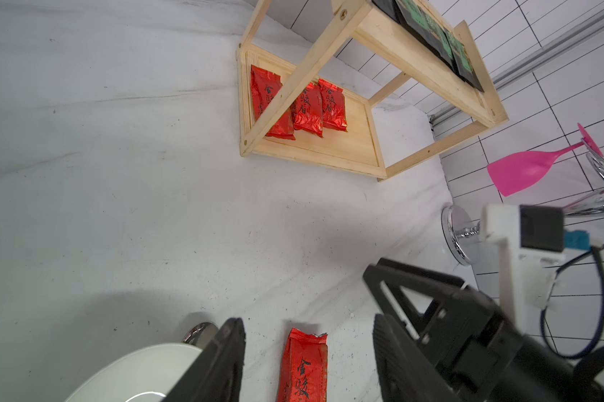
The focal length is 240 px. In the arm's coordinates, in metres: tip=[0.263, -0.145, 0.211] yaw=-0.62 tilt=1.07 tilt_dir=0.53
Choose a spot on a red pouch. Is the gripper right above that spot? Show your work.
Red pouch: pixel (303, 362)
Spot straight below the gripper: (180, 320)
Gap right in the image ≈ 0.129 m
Gap up in the image ≈ -0.040 m
Image right, in the arm's axes = (cos(yaw), sin(yaw)) = (cos(-0.62), sin(-0.62)) = (0.814, -0.581)
Image up, in the arm's axes = (-sin(yaw), cos(yaw)) = (0.581, 0.814)
Move = gap right · image right + gap up · image up = 0.129 · (0.814, -0.581) + (-0.040) · (0.581, 0.814) = (0.082, -0.108) m
New position = tip + move = (0.263, -0.145) + (0.082, -0.108) = (0.345, -0.253) m
Distance to move = √(0.082² + (-0.108)²) = 0.136 m
Lined up (within 0.02 m)? 0.136 ≥ 0.02, so no
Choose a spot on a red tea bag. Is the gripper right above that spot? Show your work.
Red tea bag: pixel (332, 93)
Spot straight below the gripper: (180, 320)
Gap right in the image ≈ 0.172 m
Gap up in the image ≈ 0.336 m
Image right, in the arm's axes = (cos(yaw), sin(yaw)) = (cos(-0.62), sin(-0.62)) = (0.814, -0.581)
Image up, in the arm's axes = (-sin(yaw), cos(yaw)) = (0.581, 0.814)
Move = gap right · image right + gap up · image up = 0.172 · (0.814, -0.581) + 0.336 · (0.581, 0.814) = (0.335, 0.174) m
New position = tip + move = (0.263, -0.145) + (0.335, 0.174) = (0.598, 0.029) m
Distance to move = √(0.335² + 0.174²) = 0.377 m
Lined up (within 0.02 m)? 0.377 ≥ 0.02, so no
